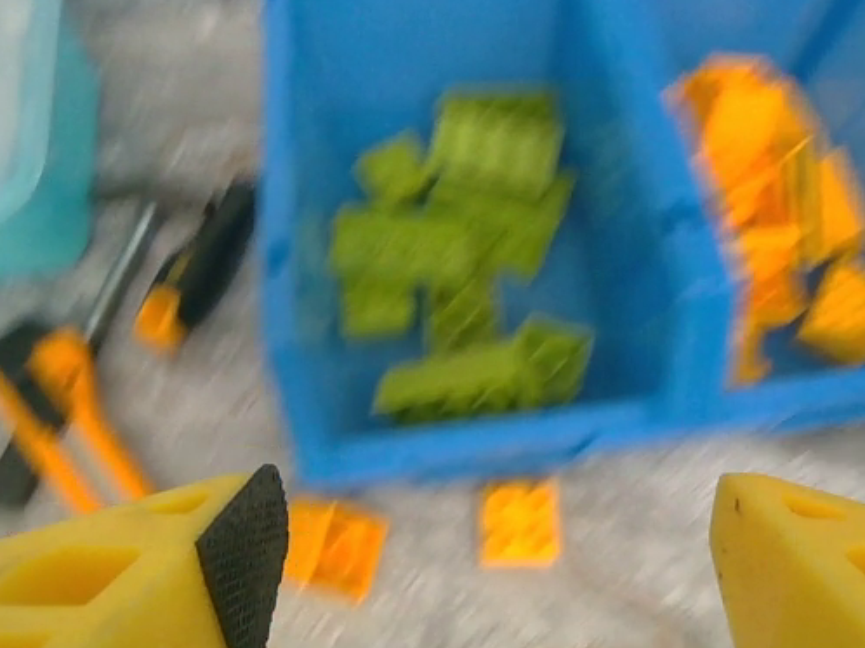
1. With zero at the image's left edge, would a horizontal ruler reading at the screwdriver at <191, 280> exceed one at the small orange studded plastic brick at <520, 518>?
No
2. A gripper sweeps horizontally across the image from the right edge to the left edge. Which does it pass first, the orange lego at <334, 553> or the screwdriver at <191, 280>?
The orange lego
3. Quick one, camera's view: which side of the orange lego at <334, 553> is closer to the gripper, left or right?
Right
